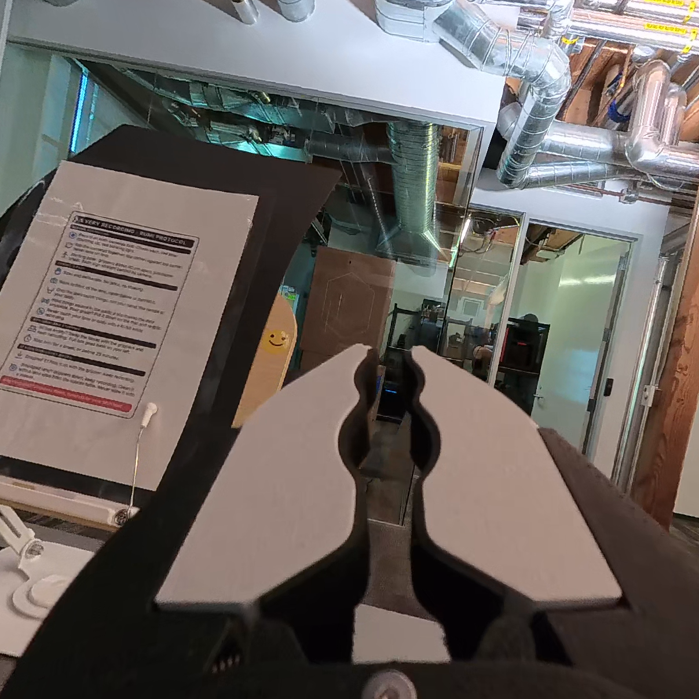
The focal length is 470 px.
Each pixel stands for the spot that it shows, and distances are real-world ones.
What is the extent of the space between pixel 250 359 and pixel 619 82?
12.220 ft

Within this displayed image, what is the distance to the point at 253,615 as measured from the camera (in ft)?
0.204

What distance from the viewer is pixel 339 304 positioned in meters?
3.205

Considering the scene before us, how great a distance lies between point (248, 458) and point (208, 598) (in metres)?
0.028

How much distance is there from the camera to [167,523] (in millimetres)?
77

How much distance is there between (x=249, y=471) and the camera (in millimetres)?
87

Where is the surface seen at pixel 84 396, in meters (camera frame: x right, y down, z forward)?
(-0.224, 0.044, 0.421)

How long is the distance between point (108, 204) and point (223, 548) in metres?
0.492

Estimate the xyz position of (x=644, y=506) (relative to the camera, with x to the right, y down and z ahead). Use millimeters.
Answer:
(1685, 907, 2456)

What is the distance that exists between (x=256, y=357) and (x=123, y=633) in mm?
369

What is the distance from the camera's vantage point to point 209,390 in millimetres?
416

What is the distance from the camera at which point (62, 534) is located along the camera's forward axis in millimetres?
600

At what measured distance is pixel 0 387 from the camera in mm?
430

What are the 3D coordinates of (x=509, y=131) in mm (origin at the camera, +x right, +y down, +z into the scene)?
(1113, -1479, 3212)

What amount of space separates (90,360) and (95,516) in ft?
0.455

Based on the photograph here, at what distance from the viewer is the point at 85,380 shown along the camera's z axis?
1.401 feet

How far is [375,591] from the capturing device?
195.8cm
